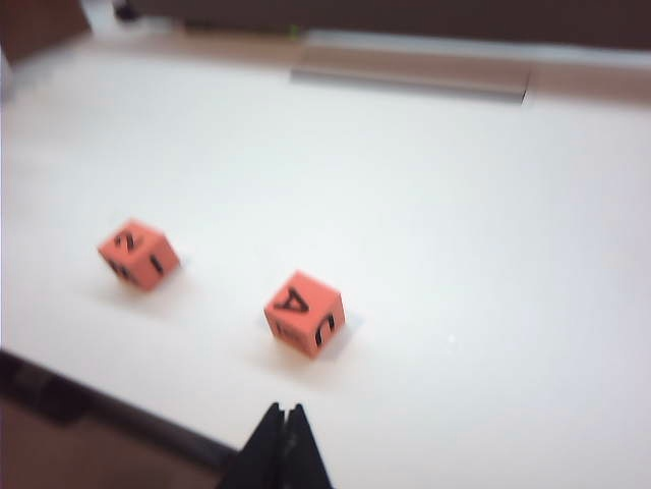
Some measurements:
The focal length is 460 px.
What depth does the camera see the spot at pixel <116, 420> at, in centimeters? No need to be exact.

42 centimeters.

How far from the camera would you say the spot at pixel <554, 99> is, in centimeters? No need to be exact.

The spot at pixel <554, 99> sits about 64 centimeters away.

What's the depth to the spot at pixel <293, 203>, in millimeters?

Maybe 564 millimeters.

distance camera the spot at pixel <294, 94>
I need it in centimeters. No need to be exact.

73 centimeters or so.

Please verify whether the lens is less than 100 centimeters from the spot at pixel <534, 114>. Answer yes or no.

yes

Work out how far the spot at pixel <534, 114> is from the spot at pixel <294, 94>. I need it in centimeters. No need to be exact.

approx 35 centimeters

